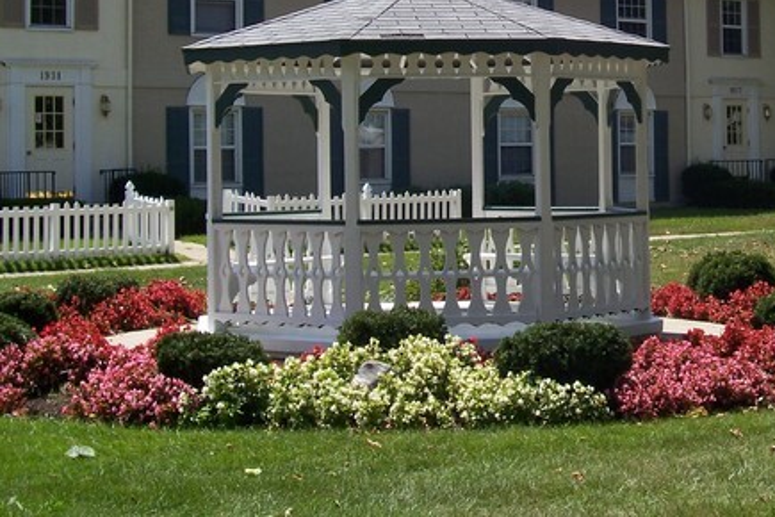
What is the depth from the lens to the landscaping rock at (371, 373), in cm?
1115.6
